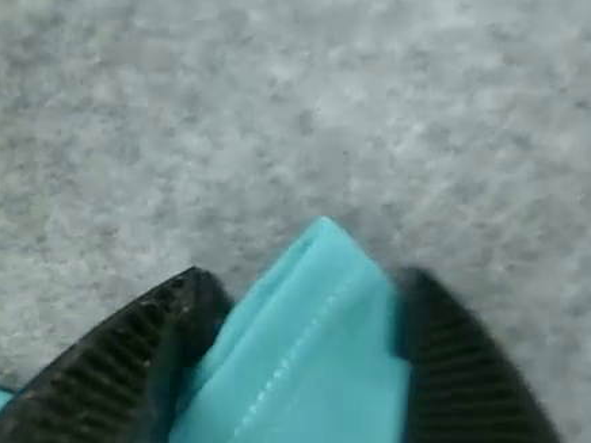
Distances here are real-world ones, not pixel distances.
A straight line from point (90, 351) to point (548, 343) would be 8.8cm long.
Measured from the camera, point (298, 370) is 11.0cm away.
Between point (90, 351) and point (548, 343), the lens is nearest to point (90, 351).
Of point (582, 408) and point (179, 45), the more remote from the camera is point (582, 408).
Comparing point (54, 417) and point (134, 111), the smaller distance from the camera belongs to point (54, 417).
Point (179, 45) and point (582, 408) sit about 10.8cm from each other.
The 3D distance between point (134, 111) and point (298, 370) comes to 5.5cm.
